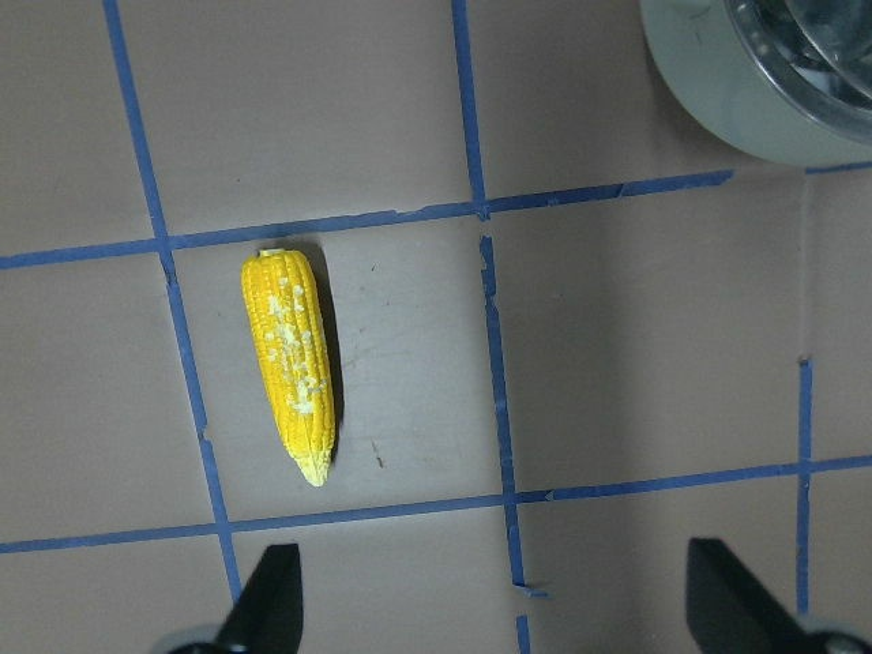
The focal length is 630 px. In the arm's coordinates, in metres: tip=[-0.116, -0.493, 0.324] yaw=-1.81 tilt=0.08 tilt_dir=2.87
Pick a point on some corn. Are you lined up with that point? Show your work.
Corn: at (279, 293)
Going straight down, the gripper lands at: (459, 323)
Gap right in the picture ≈ -0.123 m
Gap up in the picture ≈ 0.032 m
Picture right, in the arm's axes = (cos(yaw), sin(yaw)) = (cos(-1.81), sin(-1.81)) = (-0.237, -0.972)
Picture up, in the arm's axes = (-sin(yaw), cos(yaw)) = (0.972, -0.237)
Move = gap right * picture right + gap up * picture up = -0.123 * (-0.237, -0.972) + 0.032 * (0.972, -0.237) = (0.060, 0.112) m
Goal = tip + move = (-0.116, -0.493) + (0.060, 0.112) = (-0.056, -0.381) m
Distance to move = sqrt(0.060^2 + 0.112^2) = 0.127 m
Lined up (within 0.02 m)? 0.127 >= 0.02, so no
